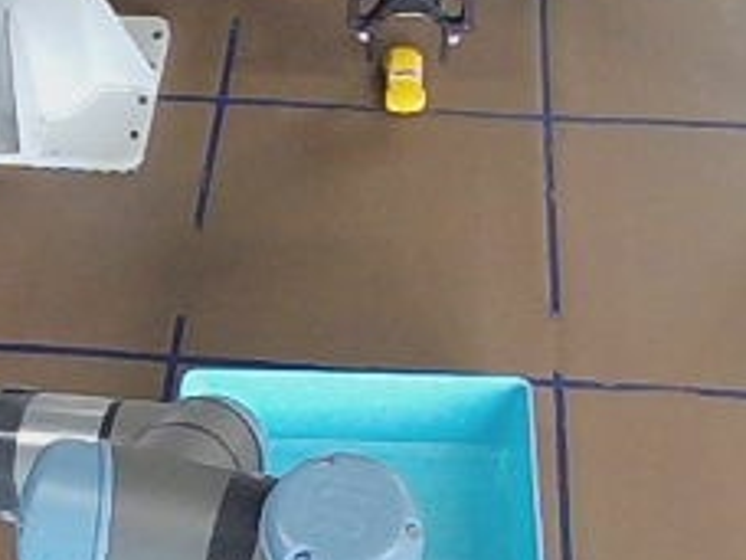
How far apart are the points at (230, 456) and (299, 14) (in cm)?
105.9
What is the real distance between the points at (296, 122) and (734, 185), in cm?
52.1
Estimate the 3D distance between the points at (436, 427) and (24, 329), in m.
0.449
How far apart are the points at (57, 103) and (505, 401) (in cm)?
67.0
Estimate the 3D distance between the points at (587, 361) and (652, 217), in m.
0.229
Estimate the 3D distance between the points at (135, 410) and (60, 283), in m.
0.643
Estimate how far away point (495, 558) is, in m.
1.119
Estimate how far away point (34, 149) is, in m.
1.408
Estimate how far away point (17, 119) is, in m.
1.417
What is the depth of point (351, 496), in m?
0.556
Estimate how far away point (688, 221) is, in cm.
137.1
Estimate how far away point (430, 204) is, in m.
1.386
